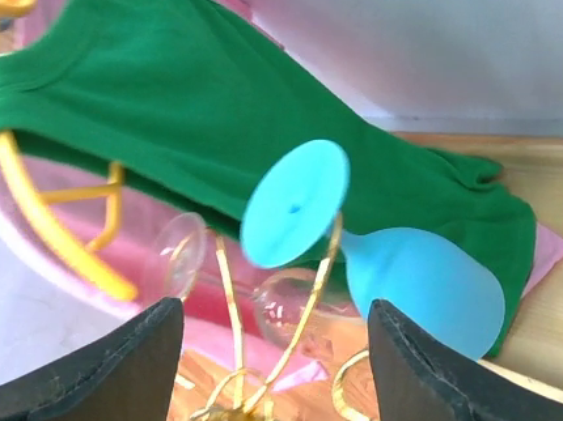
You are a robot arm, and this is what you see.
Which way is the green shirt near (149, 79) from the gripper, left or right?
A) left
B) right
A)
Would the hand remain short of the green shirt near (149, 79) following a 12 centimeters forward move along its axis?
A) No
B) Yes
B)
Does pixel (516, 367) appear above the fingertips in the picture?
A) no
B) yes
A)
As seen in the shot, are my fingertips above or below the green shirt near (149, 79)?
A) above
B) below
B)
